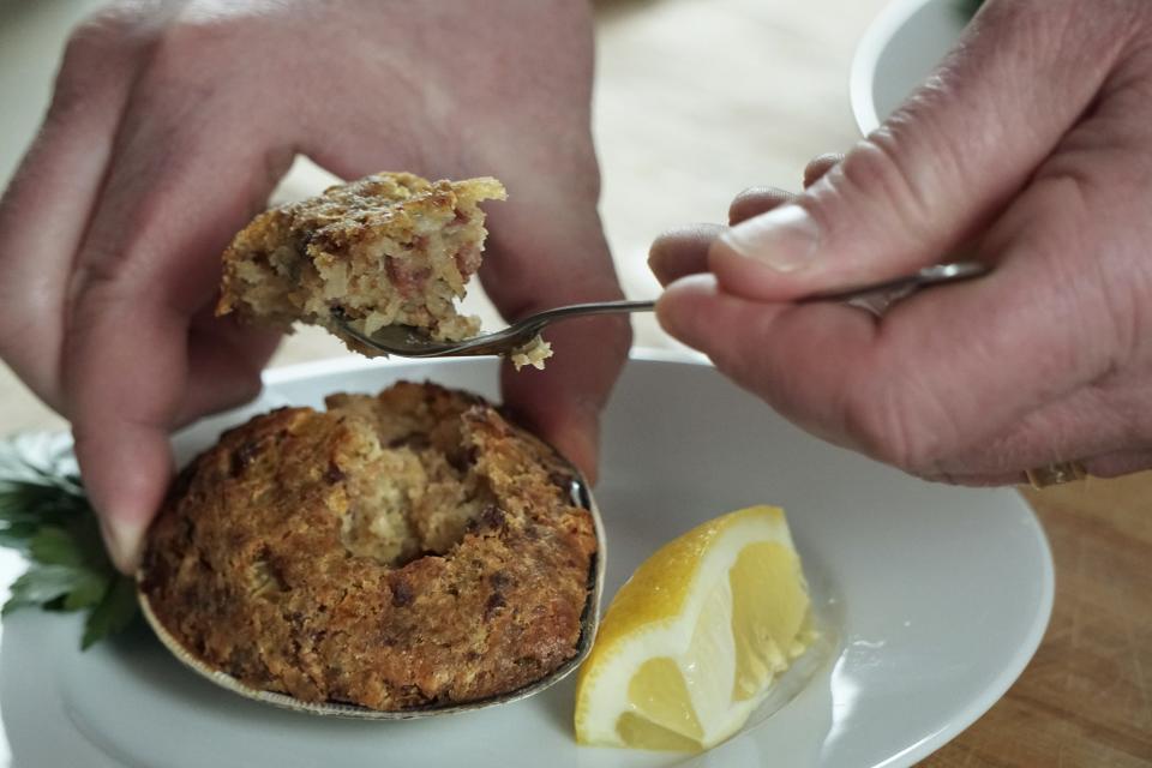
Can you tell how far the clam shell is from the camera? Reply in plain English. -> In this image, the depth of the clam shell is roughly 403mm.
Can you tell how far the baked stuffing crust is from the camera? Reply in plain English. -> In this image, the depth of the baked stuffing crust is roughly 430mm.
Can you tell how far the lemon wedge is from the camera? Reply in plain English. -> In this image, the depth of the lemon wedge is roughly 417mm.
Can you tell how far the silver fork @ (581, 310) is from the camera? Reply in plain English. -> In this image, the depth of the silver fork @ (581, 310) is roughly 383mm.
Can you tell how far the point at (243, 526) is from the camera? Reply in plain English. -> In this image, the depth of the point at (243, 526) is roughly 430mm.
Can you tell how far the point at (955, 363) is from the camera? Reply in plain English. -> In this image, the depth of the point at (955, 363) is roughly 348mm.
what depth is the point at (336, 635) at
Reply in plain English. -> The point at (336, 635) has a depth from the camera of 410mm.
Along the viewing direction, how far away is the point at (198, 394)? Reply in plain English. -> The z-distance from the camera to the point at (198, 394) is 513mm.
